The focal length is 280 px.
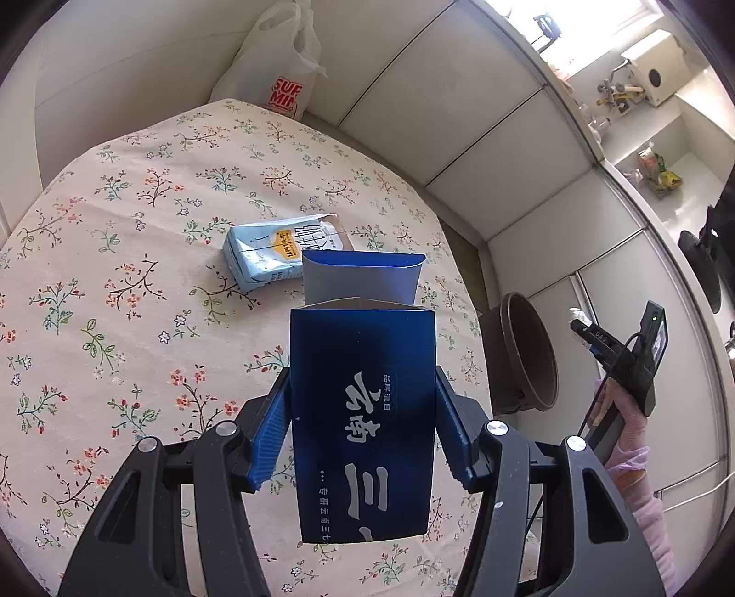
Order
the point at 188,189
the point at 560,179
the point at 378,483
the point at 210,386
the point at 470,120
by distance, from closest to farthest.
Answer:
the point at 378,483 → the point at 210,386 → the point at 188,189 → the point at 470,120 → the point at 560,179

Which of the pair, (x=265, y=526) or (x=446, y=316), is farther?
(x=446, y=316)

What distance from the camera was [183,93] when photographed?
43.0 cm

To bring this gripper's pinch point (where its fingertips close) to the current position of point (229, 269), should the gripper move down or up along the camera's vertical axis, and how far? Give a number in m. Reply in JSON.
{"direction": "up", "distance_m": 0.065}

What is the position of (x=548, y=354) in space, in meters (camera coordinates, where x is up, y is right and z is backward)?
(-0.122, 0.454, -0.573)

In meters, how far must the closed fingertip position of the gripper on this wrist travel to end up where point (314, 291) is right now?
0.046

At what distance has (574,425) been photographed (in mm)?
563

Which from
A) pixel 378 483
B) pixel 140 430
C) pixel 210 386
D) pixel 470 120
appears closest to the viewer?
pixel 378 483

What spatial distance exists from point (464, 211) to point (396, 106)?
1.722 feet

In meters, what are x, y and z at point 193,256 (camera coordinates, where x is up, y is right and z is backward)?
(0.042, -0.146, -0.212)

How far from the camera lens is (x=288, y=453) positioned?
0.626ft

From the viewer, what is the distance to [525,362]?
0.617m

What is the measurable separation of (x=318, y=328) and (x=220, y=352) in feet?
0.440

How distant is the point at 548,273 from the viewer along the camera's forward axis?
84.7 centimetres

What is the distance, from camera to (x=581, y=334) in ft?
1.015

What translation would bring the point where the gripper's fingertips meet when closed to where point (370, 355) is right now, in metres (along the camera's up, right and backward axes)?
(0.016, 0.003, 0.029)

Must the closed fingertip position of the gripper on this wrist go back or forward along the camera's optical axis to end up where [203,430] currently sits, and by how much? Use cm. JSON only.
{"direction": "forward", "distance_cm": 3.1}

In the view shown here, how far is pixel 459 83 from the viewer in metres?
0.659

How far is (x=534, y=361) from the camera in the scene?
59.8cm

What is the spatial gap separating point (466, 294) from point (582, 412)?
1.773 feet

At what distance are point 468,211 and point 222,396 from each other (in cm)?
114.9

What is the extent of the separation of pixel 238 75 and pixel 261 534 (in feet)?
2.923

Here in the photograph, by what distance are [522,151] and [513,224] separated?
355 mm

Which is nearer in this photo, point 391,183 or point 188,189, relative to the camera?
point 188,189

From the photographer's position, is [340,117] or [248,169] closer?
[248,169]

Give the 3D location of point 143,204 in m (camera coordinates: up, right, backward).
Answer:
(0.094, -0.206, -0.195)

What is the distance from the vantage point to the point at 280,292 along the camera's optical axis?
252mm
